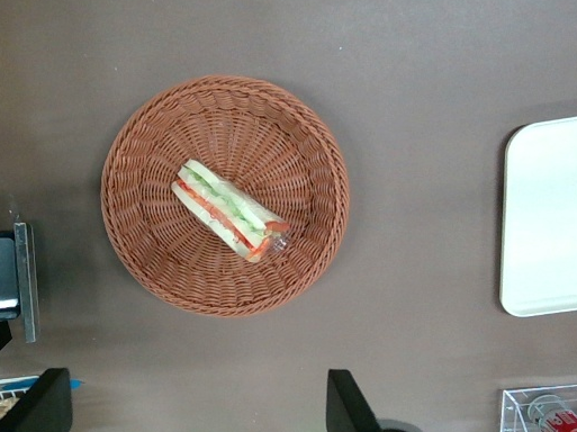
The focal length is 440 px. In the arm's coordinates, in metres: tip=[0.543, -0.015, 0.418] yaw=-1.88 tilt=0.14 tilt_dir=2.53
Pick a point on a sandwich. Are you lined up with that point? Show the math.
Sandwich: pixel (230, 212)
Going straight down, the gripper lands at: (234, 193)
Offset right in the picture ≈ -0.005 m
Offset up in the picture ≈ -0.018 m
Picture right, in the arm's axes = (cos(yaw), sin(yaw)) = (cos(-1.88), sin(-1.88)) = (-0.304, -0.953)
Picture up, in the arm's axes = (-sin(yaw), cos(yaw)) = (0.953, -0.304)
Move = offset right * picture right + offset up * picture up = -0.005 * (-0.304, -0.953) + (-0.018) * (0.953, -0.304) = (-0.016, 0.010) m
New position = tip + move = (0.543, -0.015) + (-0.016, 0.010) = (0.527, -0.005) m
Distance to move = sqrt((-0.016)^2 + 0.010^2) = 0.019 m
Lined up (within 0.02 m)? 0.019 < 0.02, so yes
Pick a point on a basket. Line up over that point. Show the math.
Basket: pixel (266, 129)
Going straight down, the gripper lands at: (234, 193)
Offset right in the picture ≈ 0.037 m
Offset up in the picture ≈ 0.066 m
Picture right, in the arm's axes = (cos(yaw), sin(yaw)) = (cos(-1.88), sin(-1.88)) = (-0.304, -0.953)
Picture up, in the arm's axes = (-sin(yaw), cos(yaw)) = (0.953, -0.304)
Move = offset right * picture right + offset up * picture up = 0.037 * (-0.304, -0.953) + 0.066 * (0.953, -0.304) = (0.052, -0.055) m
New position = tip + move = (0.543, -0.015) + (0.052, -0.055) = (0.595, -0.070) m
Distance to move = sqrt(0.052^2 + (-0.055)^2) = 0.076 m
Lined up to begin with (within 0.02 m)? 0.076 >= 0.02, so no
